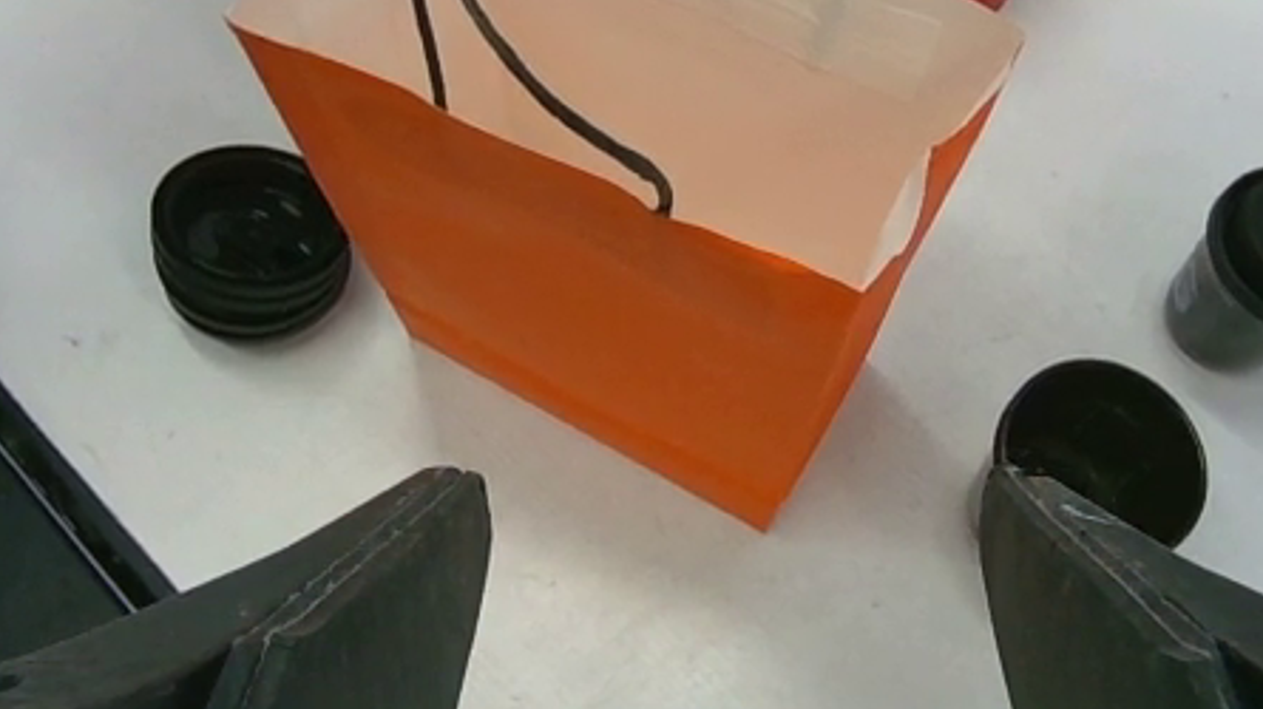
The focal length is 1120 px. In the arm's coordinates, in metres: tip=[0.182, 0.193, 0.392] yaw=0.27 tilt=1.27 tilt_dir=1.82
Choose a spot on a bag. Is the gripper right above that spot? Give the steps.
Bag: at (662, 222)
Where the gripper would land: (661, 658)
Offset right in the picture: about -0.007 m
Offset up in the picture: about 0.099 m
Picture right, in the arm's axes = (cos(yaw), sin(yaw)) = (cos(0.27), sin(0.27)) = (0.964, 0.267)
Picture up, in the arm's axes = (-sin(yaw), cos(yaw)) = (-0.267, 0.964)
Move = offset right * picture right + offset up * picture up = -0.007 * (0.964, 0.267) + 0.099 * (-0.267, 0.964) = (-0.033, 0.094) m
Goal = tip + move = (0.182, 0.193) + (-0.033, 0.094) = (0.149, 0.287) m
Distance to move = sqrt((-0.033)^2 + 0.094^2) = 0.100 m
Lined up (within 0.02 m)? 0.100 >= 0.02, so no
